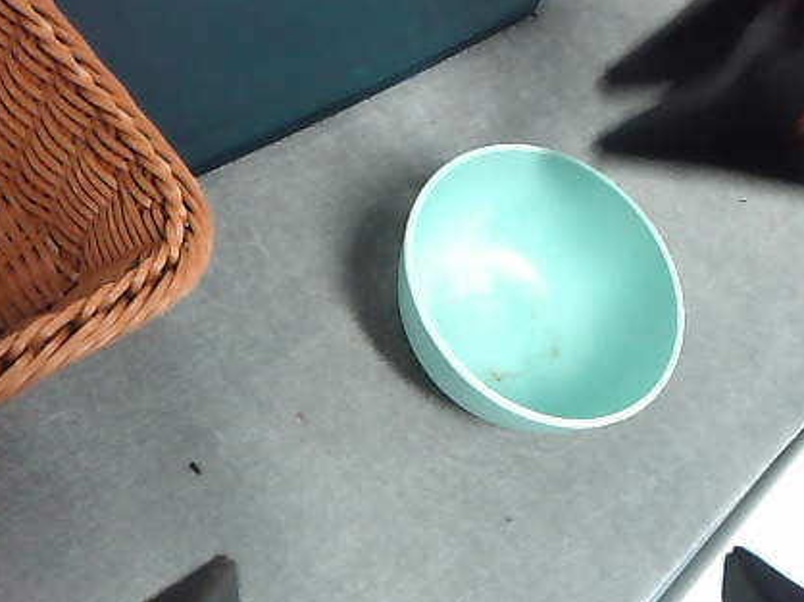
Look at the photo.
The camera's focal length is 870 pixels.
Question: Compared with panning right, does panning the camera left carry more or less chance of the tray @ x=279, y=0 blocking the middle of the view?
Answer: More

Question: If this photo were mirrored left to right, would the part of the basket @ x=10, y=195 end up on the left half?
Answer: No

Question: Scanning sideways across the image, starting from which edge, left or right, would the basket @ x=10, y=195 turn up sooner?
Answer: Left

